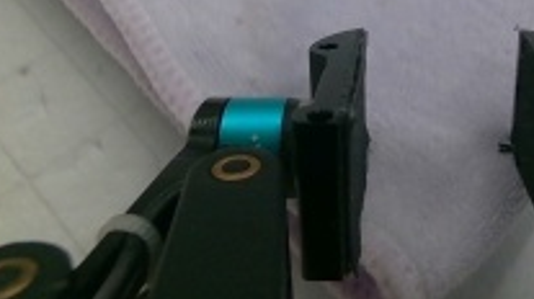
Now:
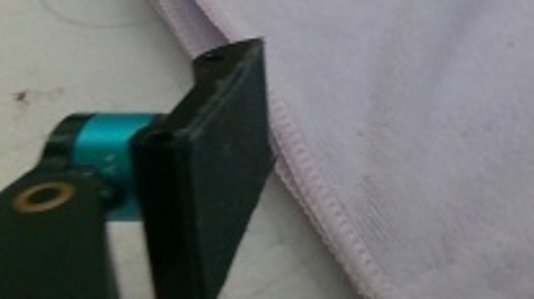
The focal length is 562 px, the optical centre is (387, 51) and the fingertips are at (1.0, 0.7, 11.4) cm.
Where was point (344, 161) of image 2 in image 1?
[219, 59]
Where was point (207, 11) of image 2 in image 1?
out of view
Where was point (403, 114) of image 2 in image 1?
out of view
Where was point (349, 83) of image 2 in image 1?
out of view
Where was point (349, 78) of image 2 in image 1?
out of view
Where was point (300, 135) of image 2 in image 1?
[156, 29]
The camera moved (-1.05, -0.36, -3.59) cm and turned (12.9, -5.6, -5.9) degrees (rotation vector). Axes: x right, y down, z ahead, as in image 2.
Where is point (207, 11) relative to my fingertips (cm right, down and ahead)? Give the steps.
Same point in image 1: out of view, so can't triangulate
Estimated depth ≈ 17.9 cm
Right of the camera = (x - centre x) × depth / focal length = (207 - 387) × 17.9 / 562 = -5.7 cm
Down from the camera = (y - centre y) × depth / focal length = (11 - 51) × 17.9 / 562 = -1.3 cm
Offset = (right, down, depth) - fingertips = (-5.7, -1.3, 17.9) - (1.0, 0.7, 11.4) = (-6.7, -2.0, 6.5) cm
Would the fingertips close on that exact spot? no
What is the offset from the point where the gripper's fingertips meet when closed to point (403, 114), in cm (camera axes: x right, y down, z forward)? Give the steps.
Same point in image 1: out of view, so can't triangulate
Estimated depth ≈ 17.3 cm
Right of the camera = (x - centre x) × depth / focal length = (403 - 387) × 17.3 / 562 = 0.5 cm
Down from the camera = (y - centre y) × depth / focal length = (114 - 51) × 17.3 / 562 = 1.9 cm
Offset = (right, down, depth) - fingertips = (0.5, 1.9, 17.3) - (1.0, 0.7, 11.4) = (-0.5, 1.2, 5.9) cm
Would the fingertips close on that exact spot? no
